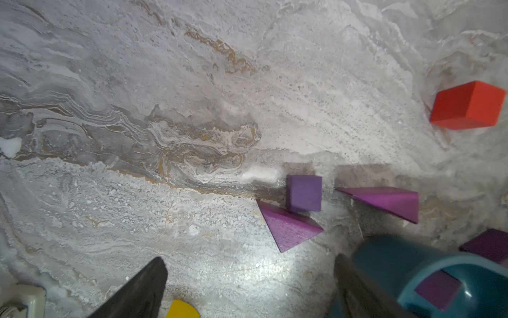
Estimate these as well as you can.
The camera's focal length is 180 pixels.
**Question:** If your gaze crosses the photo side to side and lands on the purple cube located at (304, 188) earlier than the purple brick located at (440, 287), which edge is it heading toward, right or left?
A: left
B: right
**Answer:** B: right

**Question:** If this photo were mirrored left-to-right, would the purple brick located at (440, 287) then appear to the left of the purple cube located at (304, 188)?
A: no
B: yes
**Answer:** B: yes

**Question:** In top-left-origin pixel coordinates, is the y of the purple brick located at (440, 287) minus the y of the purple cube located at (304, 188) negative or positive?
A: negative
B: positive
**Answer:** B: positive

